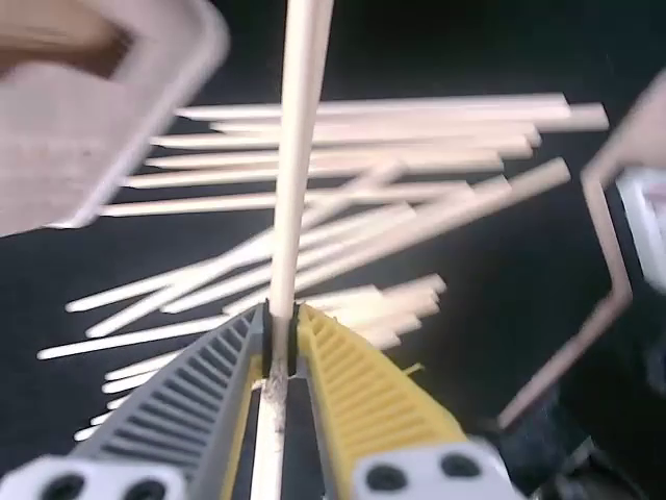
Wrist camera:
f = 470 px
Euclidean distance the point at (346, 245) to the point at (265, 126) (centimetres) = 7.8
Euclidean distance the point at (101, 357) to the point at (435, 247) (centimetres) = 20.4
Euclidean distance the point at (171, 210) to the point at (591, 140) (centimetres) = 22.4
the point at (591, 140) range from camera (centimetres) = 24.0
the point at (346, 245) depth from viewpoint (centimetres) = 26.0
